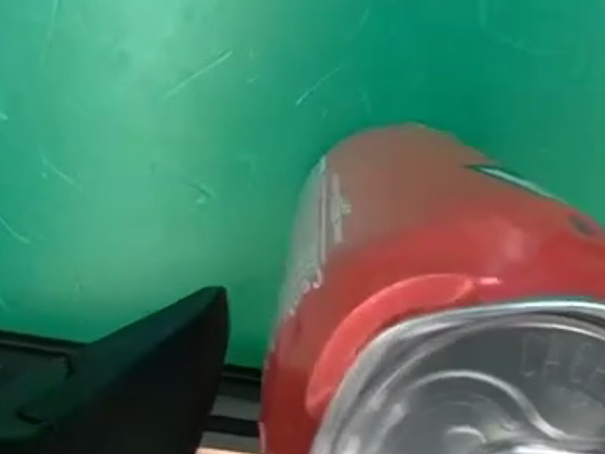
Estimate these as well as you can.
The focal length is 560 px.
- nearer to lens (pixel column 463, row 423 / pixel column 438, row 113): Pixel column 463, row 423.
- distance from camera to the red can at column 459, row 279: 5.9 centimetres.
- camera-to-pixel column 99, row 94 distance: 15.5 centimetres.
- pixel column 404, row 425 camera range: 6.0 centimetres.
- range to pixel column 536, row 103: 15.9 centimetres.
